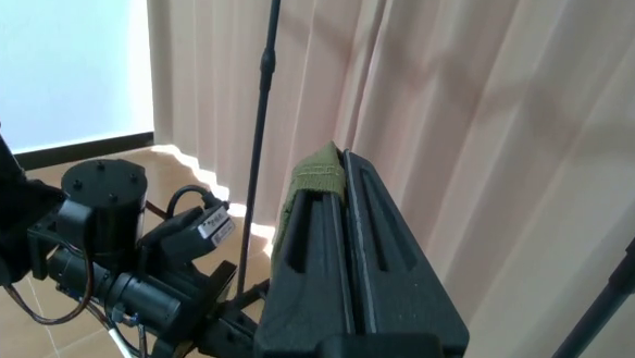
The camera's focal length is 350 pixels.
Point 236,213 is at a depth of 1.43 m.
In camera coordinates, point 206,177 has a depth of 1.48 m.
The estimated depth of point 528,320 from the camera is 0.84 m.
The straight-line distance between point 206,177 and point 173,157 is 0.25 m.
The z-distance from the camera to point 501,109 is 0.72 m.
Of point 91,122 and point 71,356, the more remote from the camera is point 91,122.
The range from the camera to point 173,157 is 1.60 m.
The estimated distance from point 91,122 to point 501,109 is 1.78 m.
